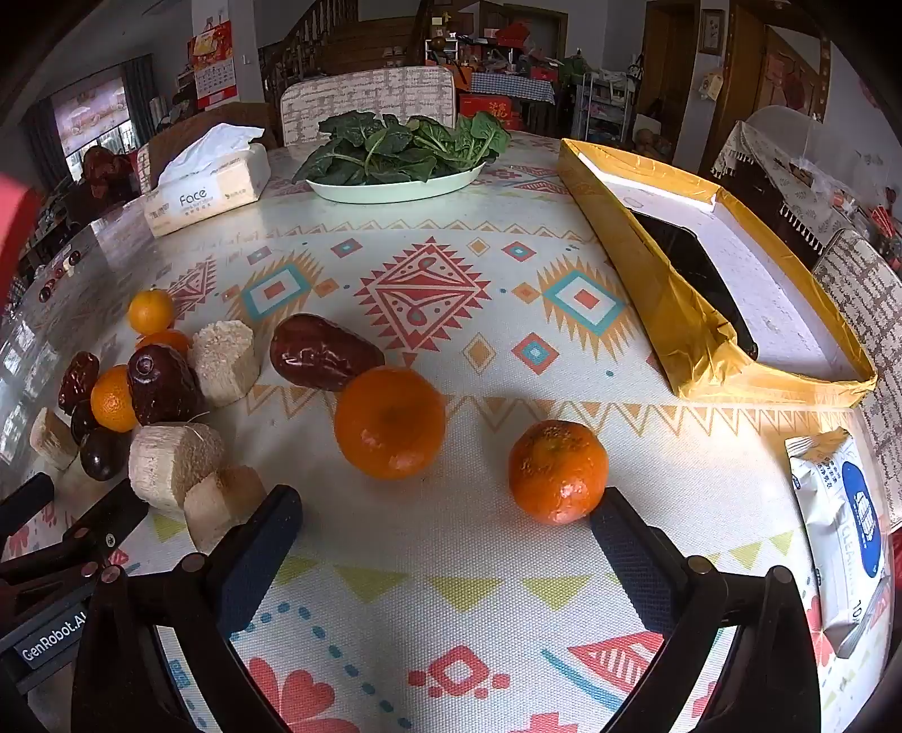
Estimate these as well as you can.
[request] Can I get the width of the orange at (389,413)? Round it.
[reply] around 0.04 meters
